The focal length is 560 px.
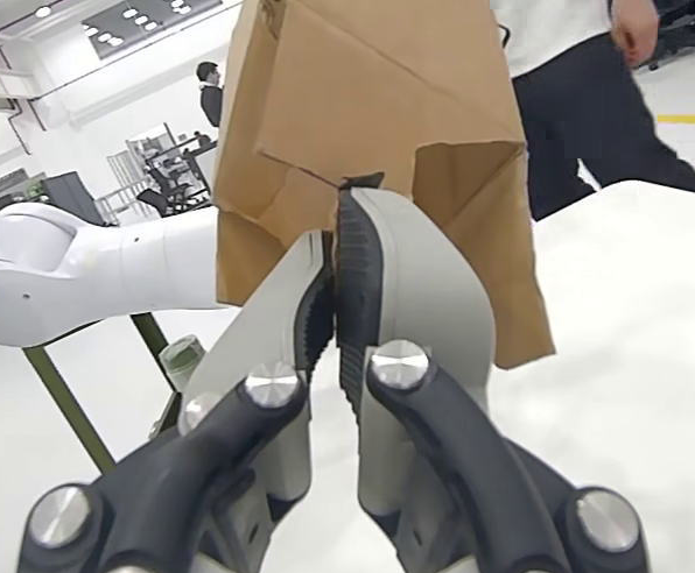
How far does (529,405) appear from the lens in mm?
435

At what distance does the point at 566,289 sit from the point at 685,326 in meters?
0.137

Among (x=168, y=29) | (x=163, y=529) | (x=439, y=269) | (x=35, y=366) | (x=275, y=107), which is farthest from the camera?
(x=168, y=29)

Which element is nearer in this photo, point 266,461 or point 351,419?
point 266,461

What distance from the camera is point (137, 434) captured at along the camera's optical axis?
82.81 inches

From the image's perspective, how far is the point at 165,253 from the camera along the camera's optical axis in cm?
48.3

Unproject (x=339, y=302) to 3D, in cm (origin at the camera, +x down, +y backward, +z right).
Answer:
(0.4, -11.6, -0.3)

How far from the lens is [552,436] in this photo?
0.396 meters

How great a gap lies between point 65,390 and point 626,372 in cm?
68.9

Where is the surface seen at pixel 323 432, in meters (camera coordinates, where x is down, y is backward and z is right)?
(0.139, -0.532, -0.029)

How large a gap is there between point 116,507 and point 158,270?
1.425 feet

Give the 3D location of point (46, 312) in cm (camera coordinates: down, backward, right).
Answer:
(2.7, -49.7, -27.3)

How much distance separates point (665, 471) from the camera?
0.330m

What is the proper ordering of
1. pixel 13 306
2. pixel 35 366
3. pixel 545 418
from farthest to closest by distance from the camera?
pixel 35 366, pixel 13 306, pixel 545 418

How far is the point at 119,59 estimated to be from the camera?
5.415 metres

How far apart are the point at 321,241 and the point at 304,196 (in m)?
0.030

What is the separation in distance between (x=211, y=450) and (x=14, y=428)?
3014mm

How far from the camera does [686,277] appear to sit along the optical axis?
1.559 ft

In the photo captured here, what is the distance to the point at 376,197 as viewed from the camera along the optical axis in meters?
0.110

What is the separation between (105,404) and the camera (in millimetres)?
2453

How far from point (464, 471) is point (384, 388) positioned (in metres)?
0.017

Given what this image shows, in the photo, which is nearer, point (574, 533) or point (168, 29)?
point (574, 533)
